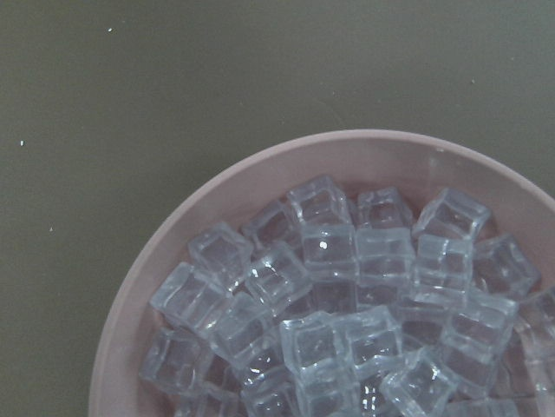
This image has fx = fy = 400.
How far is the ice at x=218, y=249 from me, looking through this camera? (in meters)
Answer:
Maybe 0.178 meters.
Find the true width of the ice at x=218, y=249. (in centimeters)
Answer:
Looks like 2.6 centimeters.
